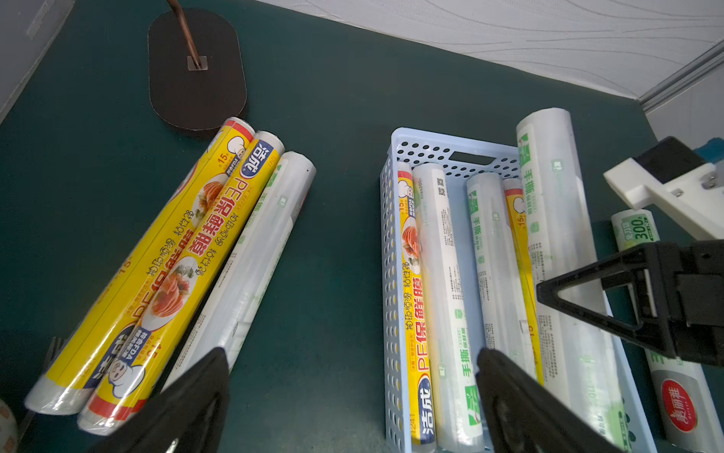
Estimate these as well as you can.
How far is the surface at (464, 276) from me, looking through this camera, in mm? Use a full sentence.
Measured from the camera, the surface at (464, 276) is 366 mm away.
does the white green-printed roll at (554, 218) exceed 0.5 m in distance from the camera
No.
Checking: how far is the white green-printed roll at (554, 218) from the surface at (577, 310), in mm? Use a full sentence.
The vector from the white green-printed roll at (554, 218) to the surface at (577, 310) has a length of 83 mm.
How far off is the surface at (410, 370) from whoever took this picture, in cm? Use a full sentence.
Relative to the camera, the surface at (410, 370) sits at a depth of 27 cm.
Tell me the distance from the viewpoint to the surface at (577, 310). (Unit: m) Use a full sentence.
Relative to the camera, the surface at (577, 310) sits at a depth of 0.21 m.
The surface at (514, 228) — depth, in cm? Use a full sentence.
The distance from the camera to the surface at (514, 228) is 36 cm.
